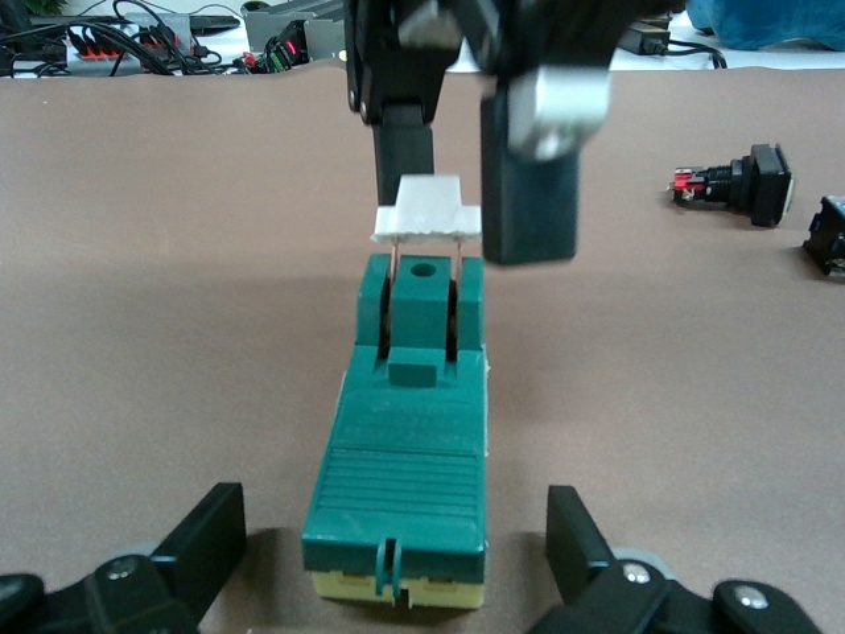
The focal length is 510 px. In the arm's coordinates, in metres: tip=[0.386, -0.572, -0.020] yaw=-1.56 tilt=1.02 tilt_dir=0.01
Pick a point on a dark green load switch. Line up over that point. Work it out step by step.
Dark green load switch: pixel (403, 436)
Spot straight below the gripper: (394, 516)
Error right in the image: about 0.004 m
Error up in the image: about -0.001 m
Image right, in the arm's axes = (cos(yaw), sin(yaw)) = (cos(-1.56), sin(-1.56)) = (0.011, -1.000)
Image up, in the arm's axes = (-sin(yaw), cos(yaw)) = (1.000, 0.011)
Move = error right * image right + error up * image up = 0.004 * (0.011, -1.000) + (-0.001) * (1.000, 0.011) = (-0.001, -0.004) m
Goal = tip + move = (0.386, -0.572) + (-0.001, -0.004) = (0.385, -0.576) m
Length of the move = sqrt((-0.001)^2 + (-0.004)^2) = 0.004 m
Lined up to begin with (within 0.02 m)? 0.004 < 0.02, so yes
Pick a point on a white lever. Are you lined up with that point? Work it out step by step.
White lever: pixel (425, 211)
Spot straight below the gripper: (394, 516)
Error right in the image: about 0.012 m
Error up in the image: about 0.076 m
Image right, in the arm's axes = (cos(yaw), sin(yaw)) = (cos(-1.56), sin(-1.56)) = (0.011, -1.000)
Image up, in the arm's axes = (-sin(yaw), cos(yaw)) = (1.000, 0.011)
Move = error right * image right + error up * image up = 0.012 * (0.011, -1.000) + 0.076 * (1.000, 0.011) = (0.076, -0.011) m
Goal = tip + move = (0.386, -0.572) + (0.076, -0.011) = (0.462, -0.583) m
Length of the move = sqrt(0.076^2 + (-0.011)^2) = 0.077 m
Lined up (within 0.02 m)? 0.077 >= 0.02, so no
